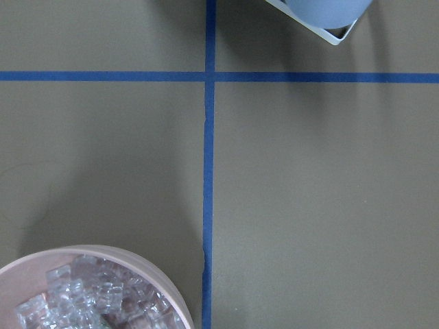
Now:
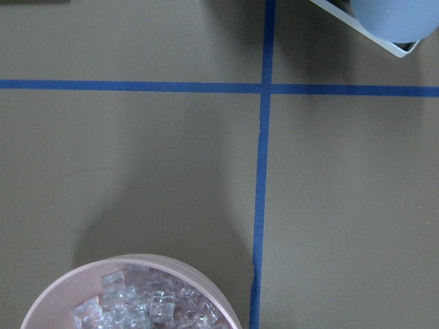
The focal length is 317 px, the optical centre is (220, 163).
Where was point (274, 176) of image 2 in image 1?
[221, 163]
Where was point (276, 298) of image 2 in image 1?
[227, 283]
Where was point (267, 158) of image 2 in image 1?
[214, 145]
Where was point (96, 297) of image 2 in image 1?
[42, 294]
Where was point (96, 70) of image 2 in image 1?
[35, 61]
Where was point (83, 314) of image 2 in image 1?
[28, 312]
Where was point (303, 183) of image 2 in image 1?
[249, 168]
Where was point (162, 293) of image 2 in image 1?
[110, 284]
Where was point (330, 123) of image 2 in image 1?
[272, 109]
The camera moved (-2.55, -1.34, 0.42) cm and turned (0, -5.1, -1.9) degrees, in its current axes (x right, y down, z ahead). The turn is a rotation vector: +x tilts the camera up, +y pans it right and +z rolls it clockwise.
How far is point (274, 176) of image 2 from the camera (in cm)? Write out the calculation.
In image 1: (221, 163)
Lens distortion: small
With the camera's turn undone = (221, 163) rotated by (0, 5.1, 1.9) degrees = (249, 164)
Shift in x = 249 - 274 = -25 px
Pixels from centre = 249 - 220 = 29 px
Depth = (focal length * move right - pixels from centre * move ahead) / shift = (317 * (-2.55) - 29 * 0.42) / (-25) = (-808.35 - 12.18) / (-25) = -820.53 / (-25) = 32.8 cm
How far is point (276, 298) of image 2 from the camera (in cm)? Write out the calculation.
In image 1: (227, 283)
Lens distortion: small
With the camera's turn undone = (227, 283) rotated by (0, 5.1, 1.9) degrees = (251, 284)
Shift in x = 251 - 276 = -25 px
Pixels from centre = 251 - 220 = 31 px
Depth = (focal length * move right - pixels from centre * move ahead) / shift = (317 * (-2.55) - 31 * 0.42) / (-25) = (-808.35 - 13.02) / (-25) = -821.37 / (-25) = 32.9 cm
